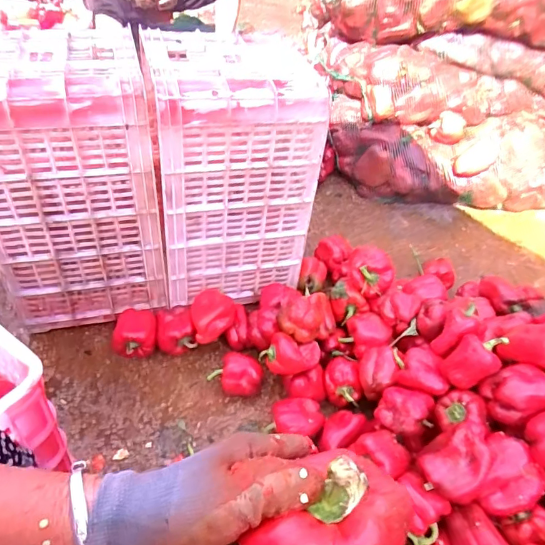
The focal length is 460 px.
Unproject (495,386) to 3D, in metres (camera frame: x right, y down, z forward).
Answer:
(0.352, 0.180, 0.726)

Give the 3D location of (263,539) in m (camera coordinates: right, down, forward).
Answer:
(-0.005, 0.134, 0.231)

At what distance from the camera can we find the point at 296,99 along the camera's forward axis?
0.764 m

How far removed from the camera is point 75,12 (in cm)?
161.8

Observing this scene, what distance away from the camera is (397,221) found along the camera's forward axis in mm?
1396

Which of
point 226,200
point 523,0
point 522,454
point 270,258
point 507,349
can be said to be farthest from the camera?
point 523,0

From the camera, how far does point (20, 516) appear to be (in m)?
0.246

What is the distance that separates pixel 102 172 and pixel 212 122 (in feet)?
0.658

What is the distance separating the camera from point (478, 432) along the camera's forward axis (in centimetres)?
66.0

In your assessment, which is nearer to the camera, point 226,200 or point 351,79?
point 226,200

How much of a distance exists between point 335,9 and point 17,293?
120.9cm

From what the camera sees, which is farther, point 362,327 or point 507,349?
point 362,327

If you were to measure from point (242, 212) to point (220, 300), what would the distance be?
0.183 m

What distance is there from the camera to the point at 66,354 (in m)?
0.945

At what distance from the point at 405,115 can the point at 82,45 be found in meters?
0.909

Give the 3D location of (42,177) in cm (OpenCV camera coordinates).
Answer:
(-36.8, -15.1, 73.5)

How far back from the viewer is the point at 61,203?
77.4cm

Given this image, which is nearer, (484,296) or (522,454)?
(522,454)

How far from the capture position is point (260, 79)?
77.0 cm

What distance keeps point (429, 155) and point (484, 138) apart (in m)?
0.190

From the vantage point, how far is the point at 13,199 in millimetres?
748

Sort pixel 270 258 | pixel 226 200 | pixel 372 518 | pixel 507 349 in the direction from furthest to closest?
pixel 270 258 → pixel 226 200 → pixel 507 349 → pixel 372 518

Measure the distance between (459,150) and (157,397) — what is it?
3.658 ft
